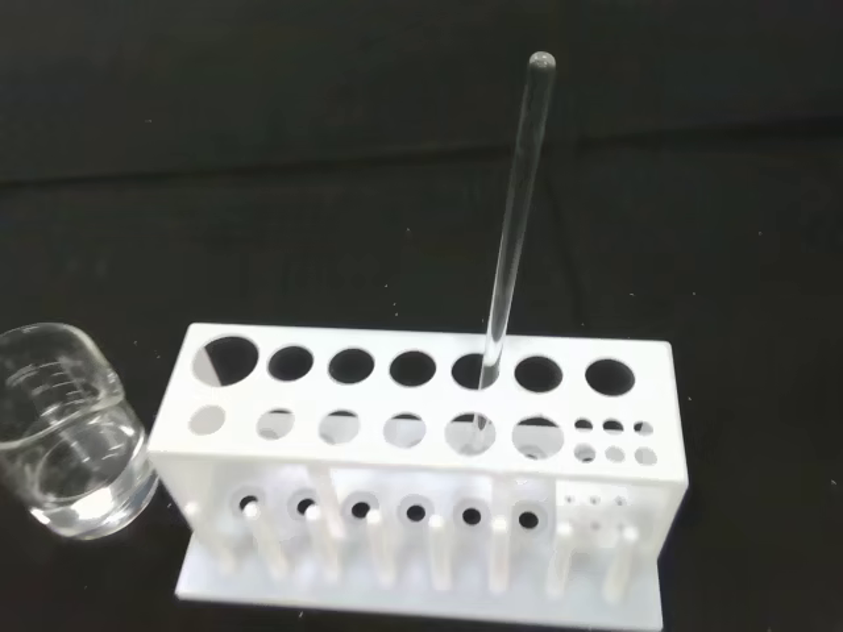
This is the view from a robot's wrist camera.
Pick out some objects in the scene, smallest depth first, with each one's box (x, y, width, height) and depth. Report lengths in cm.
- glass stirring rod: [478, 51, 78, 339]; 23.0 cm
- white test tube rack: [149, 324, 539, 307]; 34.5 cm
- glass beaker: [0, 324, 158, 215]; 36.8 cm

